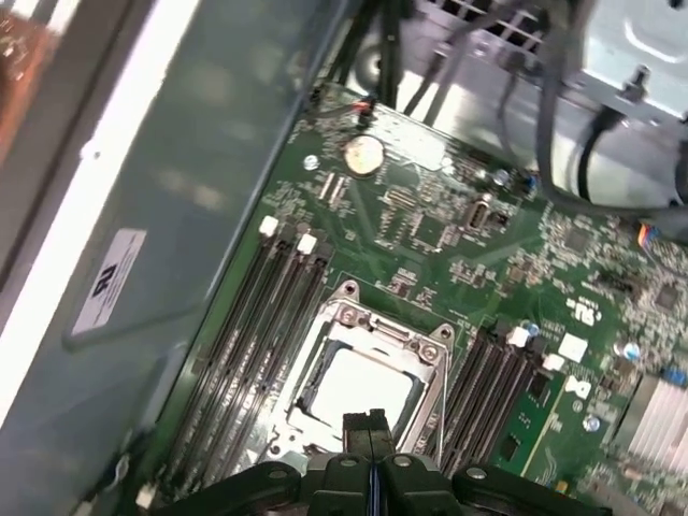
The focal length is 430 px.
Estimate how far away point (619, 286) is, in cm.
22.3
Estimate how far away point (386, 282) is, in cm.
22.6
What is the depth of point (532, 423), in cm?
20.2
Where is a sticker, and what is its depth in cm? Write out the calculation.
Location: (109, 282)
Edges: (87, 330), (133, 229)
Size in the image = sqrt((133 - 87)^2 + (330 - 229)^2) = 111 px
Actual size ≈ 3.0 cm
Depth = focal length * actual size / size in the image = 430 * 3.0 / 111 = 11.6 cm
